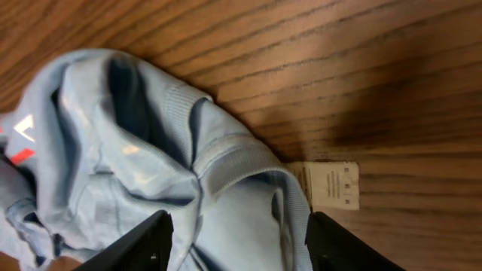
The distance from the camera to the small white paper tag is 12.4cm.
The straight-line distance between the gripper tips and the light blue garment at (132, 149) is 7.0cm.
The off-center distance of the small white paper tag from the gripper centerline is 4.6cm to the right.
